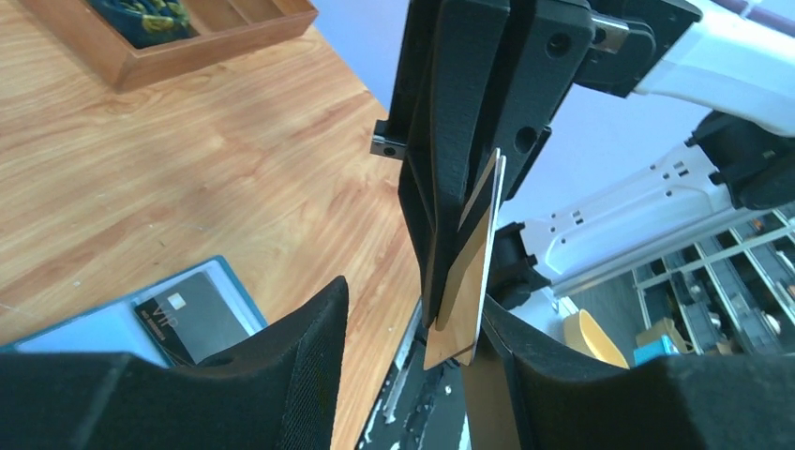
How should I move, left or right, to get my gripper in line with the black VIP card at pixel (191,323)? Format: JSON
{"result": "left"}
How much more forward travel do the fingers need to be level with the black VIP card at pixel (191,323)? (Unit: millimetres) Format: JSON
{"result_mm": 53}
